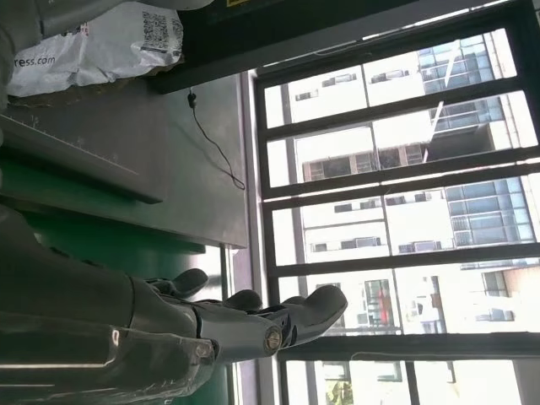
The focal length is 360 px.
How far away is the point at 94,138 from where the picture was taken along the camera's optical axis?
323 millimetres

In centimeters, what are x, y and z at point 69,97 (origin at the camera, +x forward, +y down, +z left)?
(29.8, -8.9, 17.0)

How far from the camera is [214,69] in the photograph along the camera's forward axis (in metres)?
0.408

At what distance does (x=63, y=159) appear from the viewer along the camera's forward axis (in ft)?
0.955

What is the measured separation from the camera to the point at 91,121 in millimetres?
322

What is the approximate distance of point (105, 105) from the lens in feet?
1.120

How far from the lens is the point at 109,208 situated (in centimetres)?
37.8

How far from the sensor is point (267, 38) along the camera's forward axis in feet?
1.290

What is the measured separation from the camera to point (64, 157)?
0.954 ft

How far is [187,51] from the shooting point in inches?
15.81
